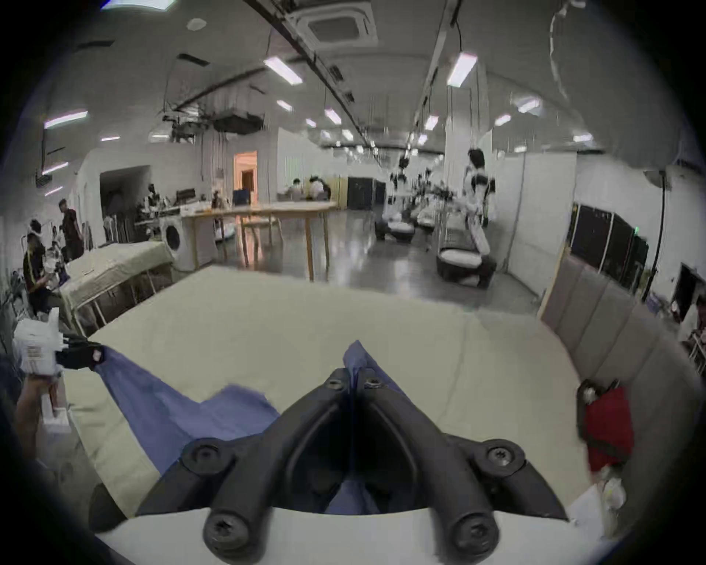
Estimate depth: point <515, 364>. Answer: Depth: 0.58 metres.
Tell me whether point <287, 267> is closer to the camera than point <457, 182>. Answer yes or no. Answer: Yes.
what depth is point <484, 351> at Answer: Estimated at 0.66 metres.
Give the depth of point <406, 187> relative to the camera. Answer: 3.25 metres.
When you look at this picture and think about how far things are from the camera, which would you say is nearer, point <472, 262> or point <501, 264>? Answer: Point <472, 262>.
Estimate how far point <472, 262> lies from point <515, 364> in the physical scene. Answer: About 1.74 metres, straight-line.
